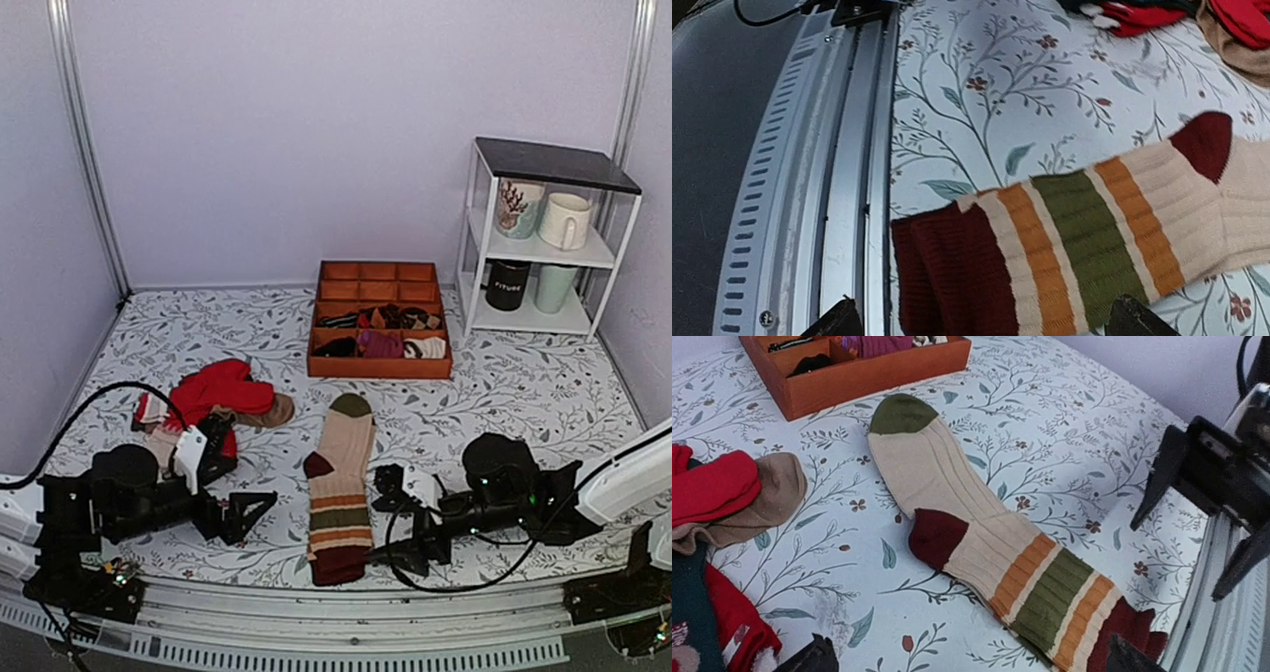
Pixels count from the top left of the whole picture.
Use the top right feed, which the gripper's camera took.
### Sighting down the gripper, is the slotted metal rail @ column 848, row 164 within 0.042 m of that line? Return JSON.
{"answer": false}

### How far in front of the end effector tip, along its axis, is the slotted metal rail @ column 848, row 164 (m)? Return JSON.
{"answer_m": 0.138}

